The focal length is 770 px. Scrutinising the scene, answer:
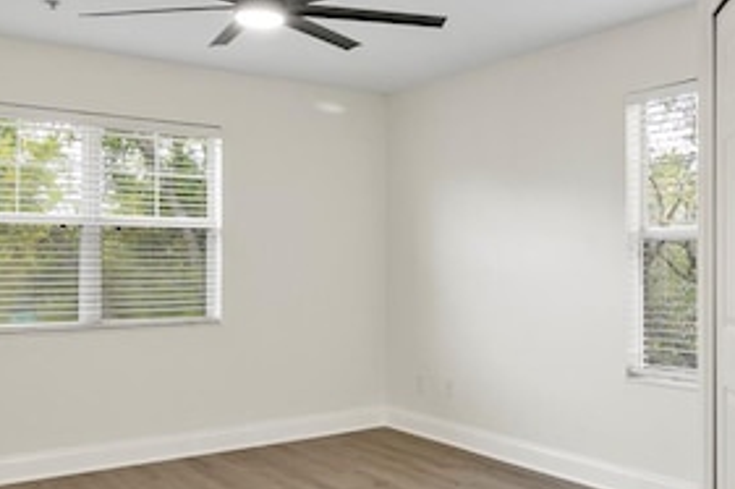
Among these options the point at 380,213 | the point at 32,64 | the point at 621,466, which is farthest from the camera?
the point at 380,213

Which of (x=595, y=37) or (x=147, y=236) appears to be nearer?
(x=595, y=37)

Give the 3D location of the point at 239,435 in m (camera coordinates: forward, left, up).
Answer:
(5.51, 0.88, -1.36)

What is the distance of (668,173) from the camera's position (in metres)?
4.06

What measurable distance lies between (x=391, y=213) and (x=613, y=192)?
7.47ft

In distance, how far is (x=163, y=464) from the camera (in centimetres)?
512

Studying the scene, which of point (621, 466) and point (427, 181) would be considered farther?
point (427, 181)

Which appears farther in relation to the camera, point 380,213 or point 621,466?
point 380,213

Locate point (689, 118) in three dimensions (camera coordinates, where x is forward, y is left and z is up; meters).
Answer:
(3.94, -1.73, 0.67)

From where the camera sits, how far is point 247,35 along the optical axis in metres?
4.67

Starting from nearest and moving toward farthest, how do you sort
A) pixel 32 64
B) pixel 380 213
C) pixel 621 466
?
pixel 621 466, pixel 32 64, pixel 380 213

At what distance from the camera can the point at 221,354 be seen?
552 centimetres

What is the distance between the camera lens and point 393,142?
244 inches

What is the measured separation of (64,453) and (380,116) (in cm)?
333

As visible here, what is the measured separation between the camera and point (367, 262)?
243 inches

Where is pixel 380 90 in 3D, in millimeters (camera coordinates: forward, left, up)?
(6101, -135, 1204)

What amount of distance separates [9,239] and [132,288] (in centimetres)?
78

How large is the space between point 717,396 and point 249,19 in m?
2.25

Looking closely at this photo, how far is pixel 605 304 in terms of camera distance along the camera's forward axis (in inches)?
170

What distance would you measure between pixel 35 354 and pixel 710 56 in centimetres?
416

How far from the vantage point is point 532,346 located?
484 cm

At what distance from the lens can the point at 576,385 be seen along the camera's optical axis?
448 cm

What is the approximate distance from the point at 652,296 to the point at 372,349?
2606mm
